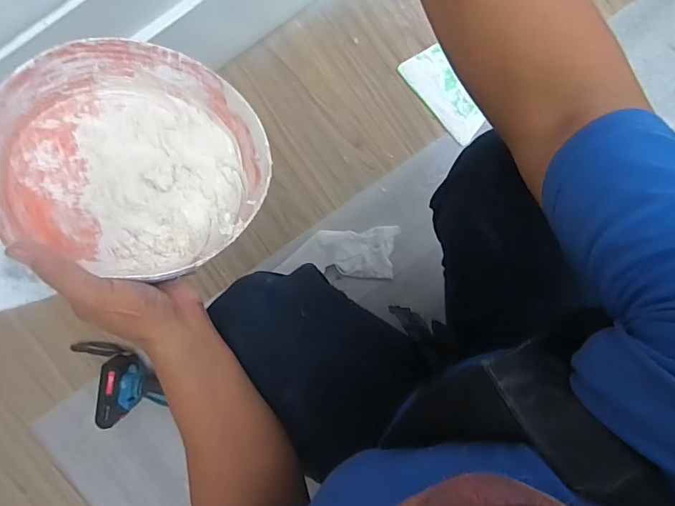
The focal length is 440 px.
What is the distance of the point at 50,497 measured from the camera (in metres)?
0.780

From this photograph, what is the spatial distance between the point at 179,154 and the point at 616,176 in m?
0.367

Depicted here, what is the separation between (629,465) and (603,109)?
0.677ft

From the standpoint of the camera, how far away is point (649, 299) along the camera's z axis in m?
0.207

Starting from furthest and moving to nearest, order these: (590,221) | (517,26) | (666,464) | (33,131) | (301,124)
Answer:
1. (301,124)
2. (33,131)
3. (517,26)
4. (590,221)
5. (666,464)

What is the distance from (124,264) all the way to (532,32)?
0.358 m

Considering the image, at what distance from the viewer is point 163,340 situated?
0.357 m

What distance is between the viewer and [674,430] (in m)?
0.172

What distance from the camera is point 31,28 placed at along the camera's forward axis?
483 millimetres

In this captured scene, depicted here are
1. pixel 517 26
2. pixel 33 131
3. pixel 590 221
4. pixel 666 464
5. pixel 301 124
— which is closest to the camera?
pixel 666 464

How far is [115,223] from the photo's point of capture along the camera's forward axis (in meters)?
0.395

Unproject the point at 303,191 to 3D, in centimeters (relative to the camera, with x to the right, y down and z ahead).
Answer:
(-5.6, -10.3, 74.3)

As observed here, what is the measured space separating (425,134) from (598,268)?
0.540m

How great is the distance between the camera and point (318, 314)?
1.474ft

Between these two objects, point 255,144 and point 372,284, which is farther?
point 372,284

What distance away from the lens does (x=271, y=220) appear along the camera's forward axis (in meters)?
0.745

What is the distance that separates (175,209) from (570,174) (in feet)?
1.070

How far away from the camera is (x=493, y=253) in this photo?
1.418 ft

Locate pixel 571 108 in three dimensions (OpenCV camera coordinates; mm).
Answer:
(153, -95, 282)

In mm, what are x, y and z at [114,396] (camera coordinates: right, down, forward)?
(-347, 223, 709)

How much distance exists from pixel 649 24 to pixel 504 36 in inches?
24.13

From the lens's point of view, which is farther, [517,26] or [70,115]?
[70,115]

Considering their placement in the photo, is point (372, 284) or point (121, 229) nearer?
point (121, 229)
